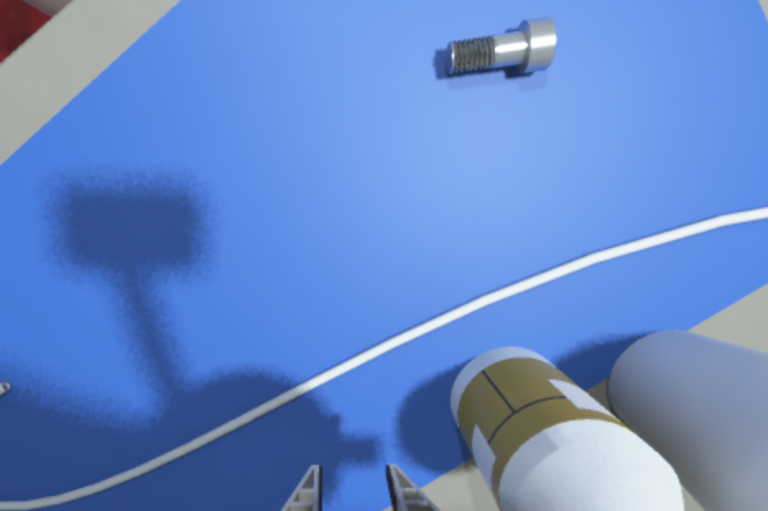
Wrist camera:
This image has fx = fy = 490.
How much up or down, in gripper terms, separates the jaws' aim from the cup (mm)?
26 millimeters up

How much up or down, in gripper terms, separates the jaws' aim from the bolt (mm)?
151 millimeters up

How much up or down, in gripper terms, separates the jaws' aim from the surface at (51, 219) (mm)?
85 millimeters up

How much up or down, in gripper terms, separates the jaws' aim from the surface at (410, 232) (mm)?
80 millimeters up

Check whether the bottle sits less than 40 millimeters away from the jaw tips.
No

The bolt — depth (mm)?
188 millimeters

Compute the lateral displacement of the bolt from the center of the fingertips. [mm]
59 millimeters to the right

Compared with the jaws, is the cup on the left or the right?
Right

